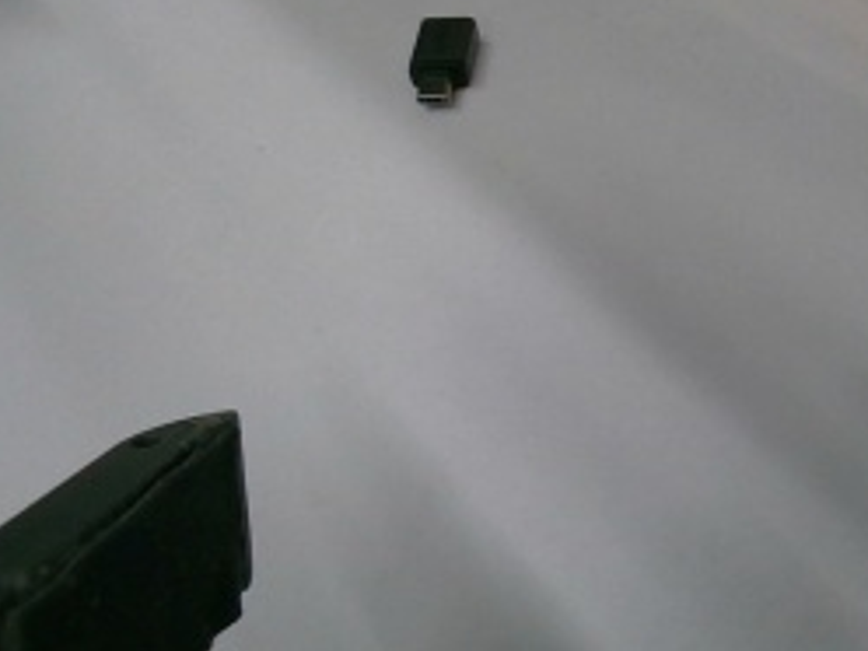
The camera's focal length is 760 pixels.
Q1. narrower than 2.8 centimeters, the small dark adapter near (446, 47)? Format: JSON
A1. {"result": true}

